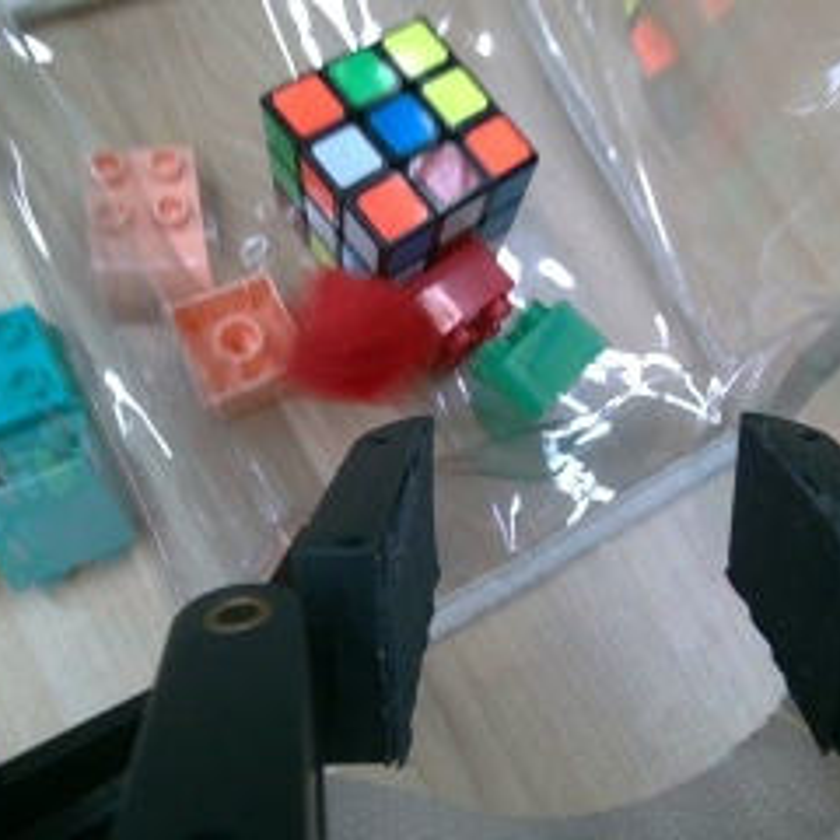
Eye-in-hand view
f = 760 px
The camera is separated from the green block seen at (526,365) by 9.2 inches.
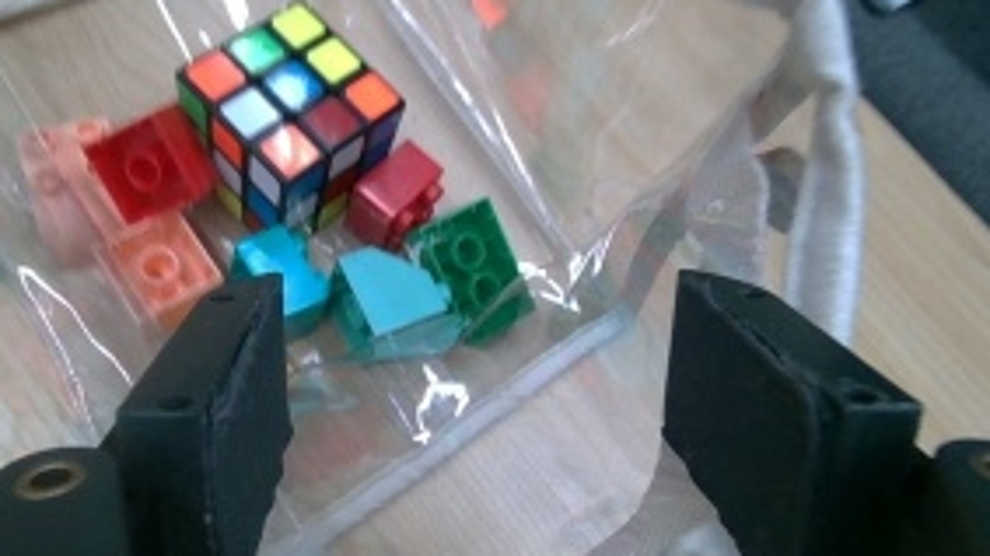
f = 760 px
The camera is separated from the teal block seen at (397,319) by 10.2 inches.
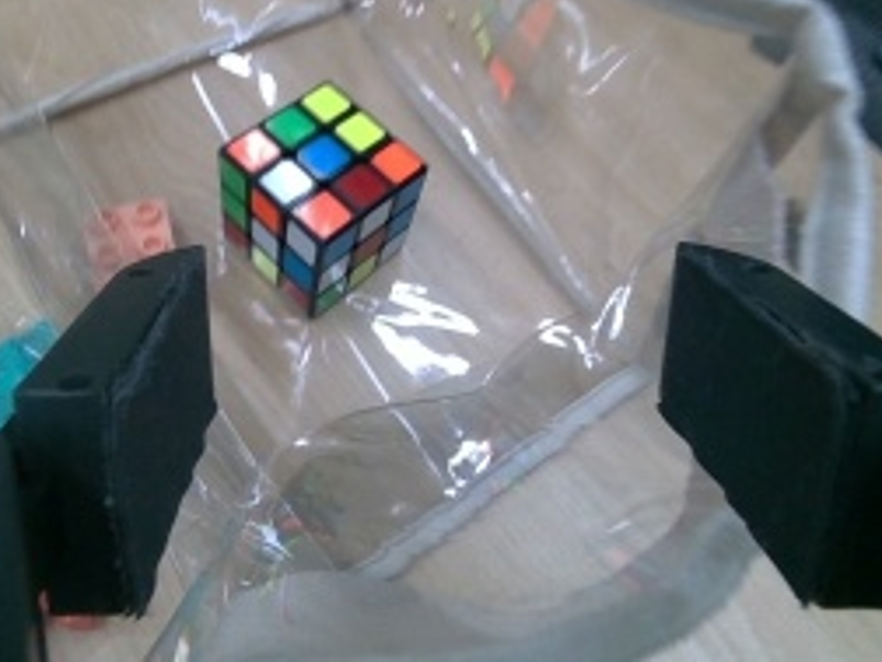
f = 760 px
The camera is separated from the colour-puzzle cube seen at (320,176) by 10.8 inches.
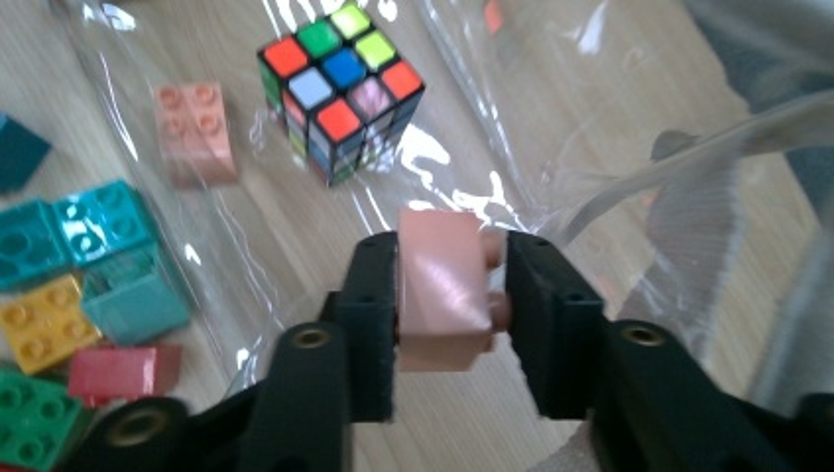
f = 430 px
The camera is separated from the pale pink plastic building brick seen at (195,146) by 8.2 inches.
